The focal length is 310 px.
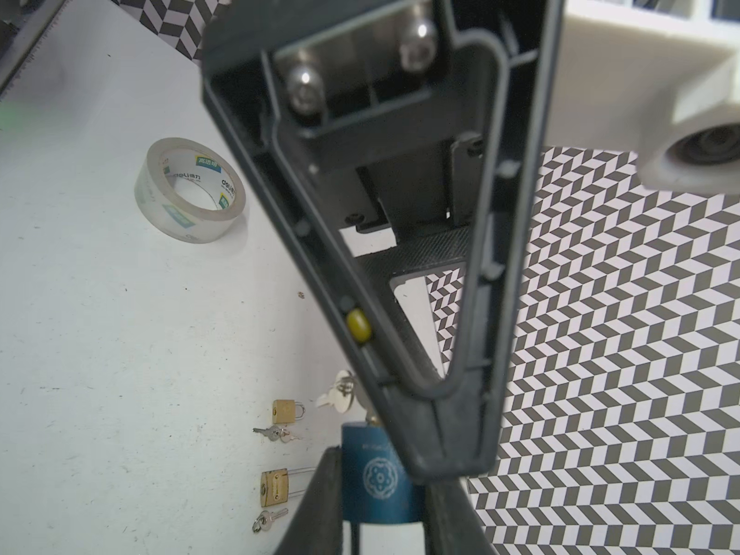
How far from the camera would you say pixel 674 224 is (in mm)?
509

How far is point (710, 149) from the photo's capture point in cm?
8.8

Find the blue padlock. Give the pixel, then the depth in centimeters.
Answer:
(379, 490), 7.7 centimeters

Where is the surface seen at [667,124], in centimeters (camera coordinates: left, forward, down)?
(-8.2, 8.6, -4.0)

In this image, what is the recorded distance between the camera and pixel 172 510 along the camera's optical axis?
0.255 meters

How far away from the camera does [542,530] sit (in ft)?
1.607

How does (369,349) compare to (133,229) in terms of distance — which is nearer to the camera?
(369,349)

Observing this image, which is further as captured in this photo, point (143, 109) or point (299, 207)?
point (143, 109)

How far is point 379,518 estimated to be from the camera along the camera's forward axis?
0.247 feet

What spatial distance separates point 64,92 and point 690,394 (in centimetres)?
85.9

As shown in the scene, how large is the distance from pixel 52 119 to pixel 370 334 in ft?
1.451

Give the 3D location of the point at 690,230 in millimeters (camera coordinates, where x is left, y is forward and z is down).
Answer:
(-516, 492, -73)

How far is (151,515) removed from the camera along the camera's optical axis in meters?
0.245

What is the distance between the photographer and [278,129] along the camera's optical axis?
0.060m

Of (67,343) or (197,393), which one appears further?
(197,393)

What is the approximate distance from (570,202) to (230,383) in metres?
0.692

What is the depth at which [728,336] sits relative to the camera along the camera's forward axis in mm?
422

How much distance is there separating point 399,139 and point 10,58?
1.521ft
